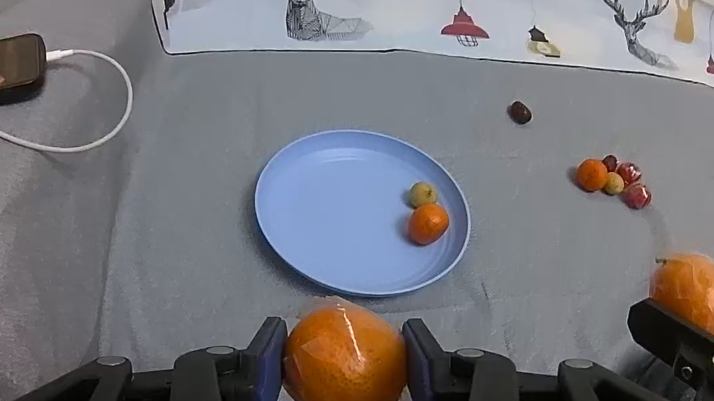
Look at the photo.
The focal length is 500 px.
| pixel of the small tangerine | [428, 225] |
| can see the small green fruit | Yes. |
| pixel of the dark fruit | [520, 111] |
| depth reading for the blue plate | 0.439 metres. |
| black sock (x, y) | Not in the image. |
